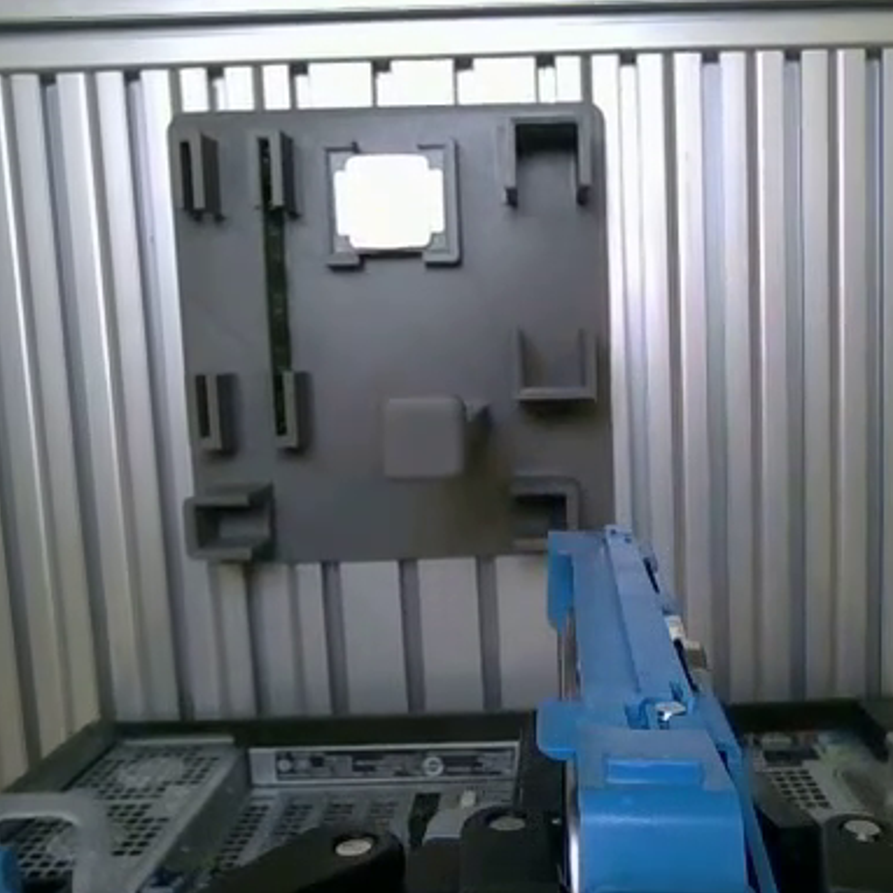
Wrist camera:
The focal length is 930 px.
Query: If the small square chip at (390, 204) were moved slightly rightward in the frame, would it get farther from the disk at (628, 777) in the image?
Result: No
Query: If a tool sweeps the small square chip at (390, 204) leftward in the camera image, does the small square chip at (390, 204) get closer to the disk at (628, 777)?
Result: No
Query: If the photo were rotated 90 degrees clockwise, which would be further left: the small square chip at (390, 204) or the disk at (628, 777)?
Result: The disk
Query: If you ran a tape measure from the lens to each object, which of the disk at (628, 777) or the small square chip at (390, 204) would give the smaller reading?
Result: The disk
